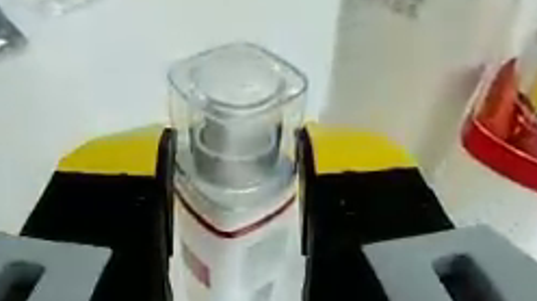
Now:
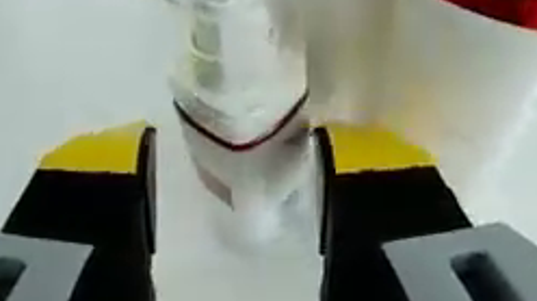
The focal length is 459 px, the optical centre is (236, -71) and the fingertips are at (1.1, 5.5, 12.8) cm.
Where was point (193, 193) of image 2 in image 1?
[178, 269]
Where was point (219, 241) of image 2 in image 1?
out of view
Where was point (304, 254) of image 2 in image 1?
out of view
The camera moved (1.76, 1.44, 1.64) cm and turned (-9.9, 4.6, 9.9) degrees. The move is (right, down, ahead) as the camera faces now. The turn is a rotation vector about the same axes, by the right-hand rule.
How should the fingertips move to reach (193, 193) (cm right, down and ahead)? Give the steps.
In image 1: (178, 269)
Lens distortion: too large to triangulate
Depth by eye ≈ 16.4 cm
Right of the camera ≈ -1.7 cm
Down from the camera ≈ 10.8 cm
Offset = (right, down, depth) − fingertips = (-1.7, 10.8, 16.4) − (1.1, 5.5, 12.8) = (-2.8, 5.3, 3.6) cm
Is that point where the fingertips would close? no
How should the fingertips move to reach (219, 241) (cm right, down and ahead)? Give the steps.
In image 1: out of view, so can't triangulate
Depth by eye ≈ 14.5 cm
Right of the camera ≈ -0.6 cm
Down from the camera ≈ 11.9 cm
Offset = (right, down, depth) − fingertips = (-0.6, 11.9, 14.5) − (1.1, 5.5, 12.8) = (-1.7, 6.4, 1.7) cm
Is that point where the fingertips would close? no
